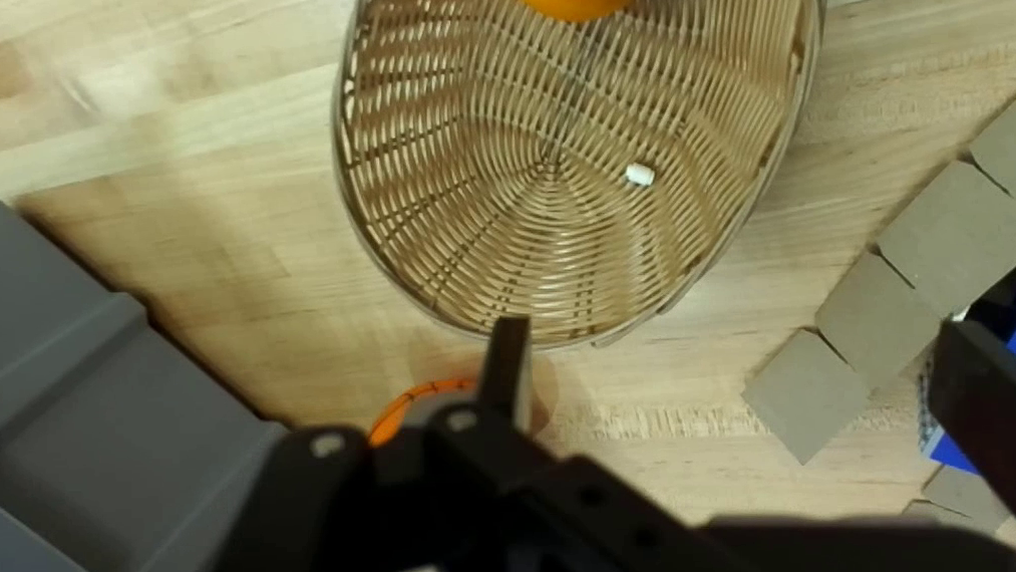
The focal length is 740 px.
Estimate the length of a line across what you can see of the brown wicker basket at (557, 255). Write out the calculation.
Real size ~ 17.5 cm
Edge pixels: (333, 125), (792, 125)
Size in the image = 792 - 333 = 459 px
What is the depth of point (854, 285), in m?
0.323
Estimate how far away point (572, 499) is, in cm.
8.9
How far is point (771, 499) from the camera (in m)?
0.414
